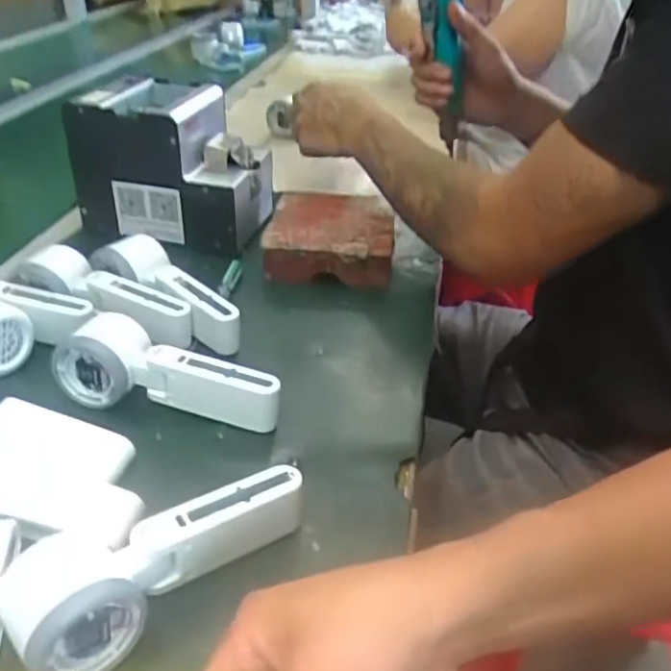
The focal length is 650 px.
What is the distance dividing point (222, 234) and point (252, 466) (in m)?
0.317

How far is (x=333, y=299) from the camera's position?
0.639 m

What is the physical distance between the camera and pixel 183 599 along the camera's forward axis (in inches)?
14.34

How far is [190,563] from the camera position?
1.194ft

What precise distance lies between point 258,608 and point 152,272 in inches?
14.47

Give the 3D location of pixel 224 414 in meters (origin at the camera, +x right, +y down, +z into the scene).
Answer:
(-0.081, 0.058, 0.478)

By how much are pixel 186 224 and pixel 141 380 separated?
0.262 meters

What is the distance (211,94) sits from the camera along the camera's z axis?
2.339 feet

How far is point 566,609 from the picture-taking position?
0.993 ft

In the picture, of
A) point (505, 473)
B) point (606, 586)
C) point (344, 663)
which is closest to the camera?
point (344, 663)

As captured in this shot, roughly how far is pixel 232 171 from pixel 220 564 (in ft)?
1.477

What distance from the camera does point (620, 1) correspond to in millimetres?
1102

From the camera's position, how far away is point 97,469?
42.0 centimetres

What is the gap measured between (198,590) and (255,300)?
312mm

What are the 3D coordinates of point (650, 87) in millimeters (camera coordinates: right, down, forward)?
(240, -189, 498)

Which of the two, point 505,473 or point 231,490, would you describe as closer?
point 231,490

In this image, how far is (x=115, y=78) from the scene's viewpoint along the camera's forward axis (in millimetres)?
2038

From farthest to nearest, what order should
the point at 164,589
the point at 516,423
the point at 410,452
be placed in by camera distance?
the point at 516,423 → the point at 410,452 → the point at 164,589

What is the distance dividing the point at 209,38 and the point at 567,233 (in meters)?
1.394

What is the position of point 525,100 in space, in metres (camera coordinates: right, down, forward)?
(0.225, -0.279, 0.775)

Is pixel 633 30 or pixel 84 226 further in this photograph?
pixel 84 226

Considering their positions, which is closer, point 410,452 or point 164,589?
point 164,589

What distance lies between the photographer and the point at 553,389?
0.706m
